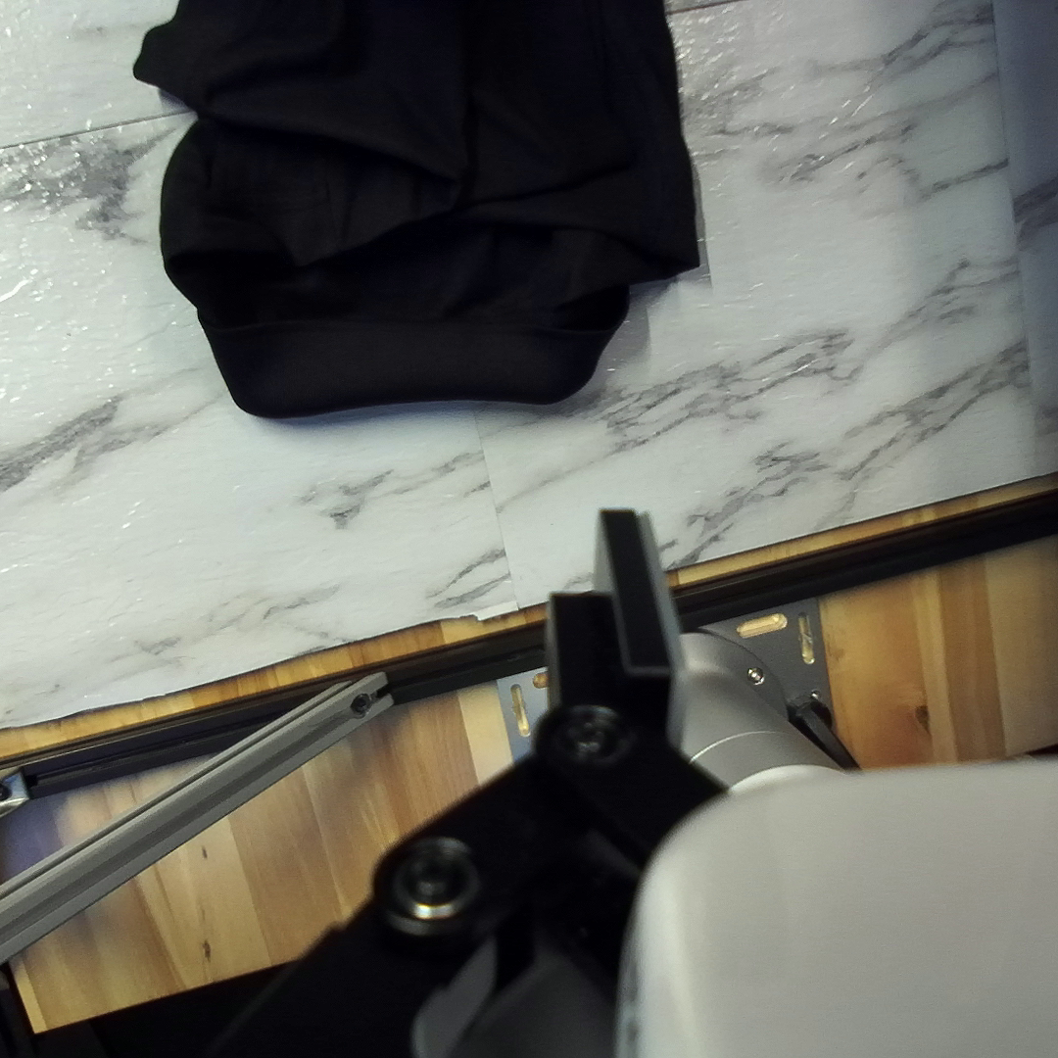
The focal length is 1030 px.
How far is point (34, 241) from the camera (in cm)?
48.3
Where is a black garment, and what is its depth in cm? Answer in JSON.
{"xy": [428, 177], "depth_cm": 48.0}
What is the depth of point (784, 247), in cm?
53.9
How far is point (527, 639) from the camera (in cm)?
55.5
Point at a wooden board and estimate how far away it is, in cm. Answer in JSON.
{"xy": [1003, 651], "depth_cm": 61.1}
